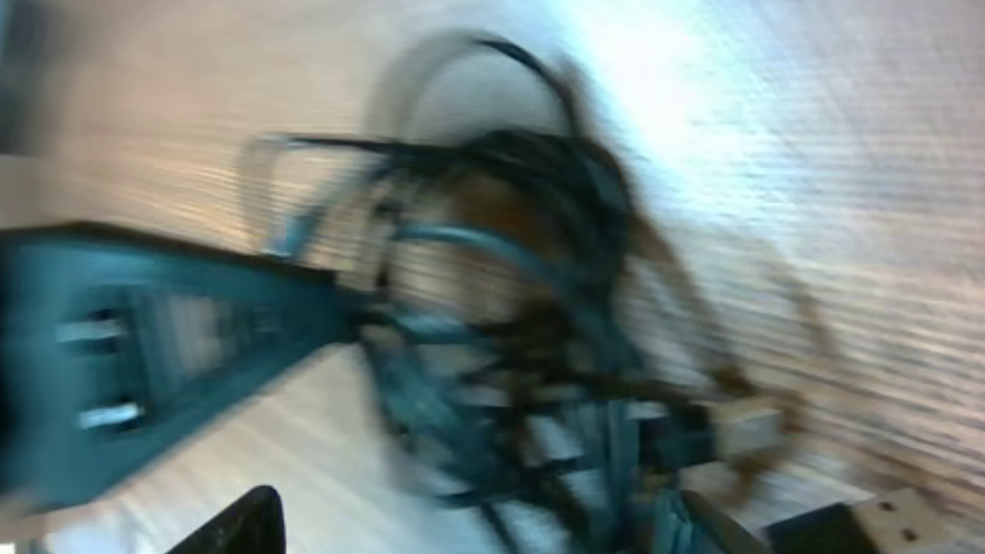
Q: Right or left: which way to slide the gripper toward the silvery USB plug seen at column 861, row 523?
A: right
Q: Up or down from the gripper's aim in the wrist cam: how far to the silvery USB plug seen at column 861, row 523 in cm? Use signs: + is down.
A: 2.0
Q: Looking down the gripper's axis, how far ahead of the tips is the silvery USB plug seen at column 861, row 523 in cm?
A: 2.0
